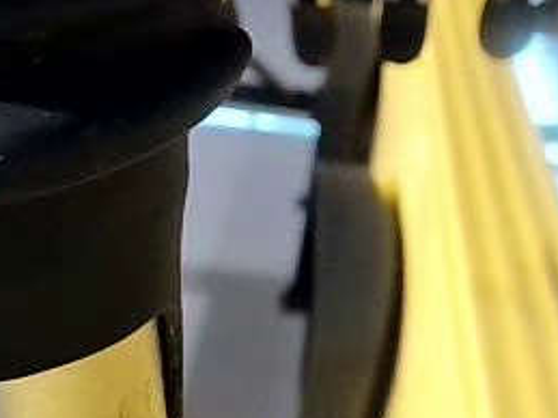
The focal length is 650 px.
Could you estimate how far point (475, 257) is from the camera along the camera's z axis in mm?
253

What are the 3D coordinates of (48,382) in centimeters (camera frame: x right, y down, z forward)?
(-2.5, 1.8, 7.6)

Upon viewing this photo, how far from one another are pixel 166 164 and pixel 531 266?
0.213m

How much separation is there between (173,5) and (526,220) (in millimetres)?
239

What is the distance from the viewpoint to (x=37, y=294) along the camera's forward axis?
6.9cm

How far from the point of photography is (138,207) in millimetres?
70

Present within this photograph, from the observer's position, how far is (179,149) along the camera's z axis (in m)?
0.073

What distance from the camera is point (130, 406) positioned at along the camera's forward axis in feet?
0.278

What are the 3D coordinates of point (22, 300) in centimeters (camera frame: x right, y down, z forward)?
(-2.5, 0.9, 6.9)

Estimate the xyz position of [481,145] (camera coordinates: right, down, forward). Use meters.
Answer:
(0.097, -0.030, 0.306)

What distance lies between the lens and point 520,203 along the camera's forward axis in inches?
10.92

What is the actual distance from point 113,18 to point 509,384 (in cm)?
19.6

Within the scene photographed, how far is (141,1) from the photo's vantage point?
0.178ft

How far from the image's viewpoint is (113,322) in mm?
77

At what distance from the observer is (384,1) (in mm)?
147

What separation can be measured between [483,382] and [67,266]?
0.178 metres
